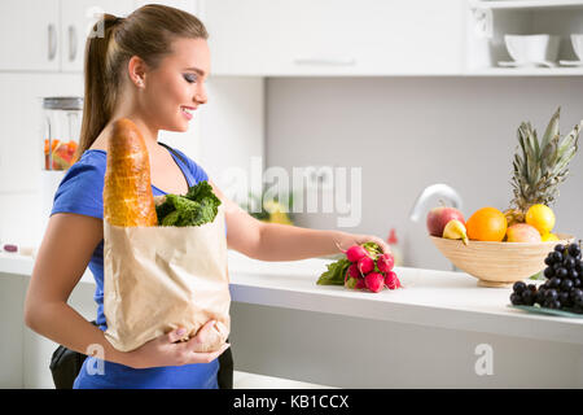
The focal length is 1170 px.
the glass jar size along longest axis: 0.23 metres
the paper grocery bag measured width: 0.26 metres
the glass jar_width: 0.11 metres
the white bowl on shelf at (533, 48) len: 0.17 metres
